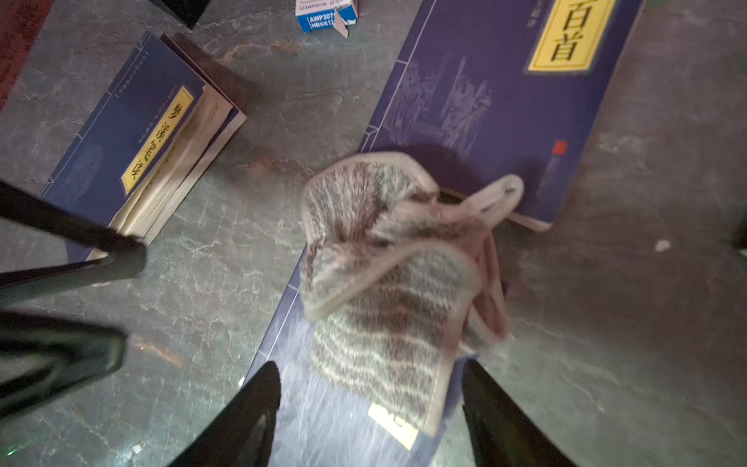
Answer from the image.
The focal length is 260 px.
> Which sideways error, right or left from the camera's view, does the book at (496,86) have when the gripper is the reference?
right
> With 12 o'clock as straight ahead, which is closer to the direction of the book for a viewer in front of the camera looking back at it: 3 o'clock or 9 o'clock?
9 o'clock
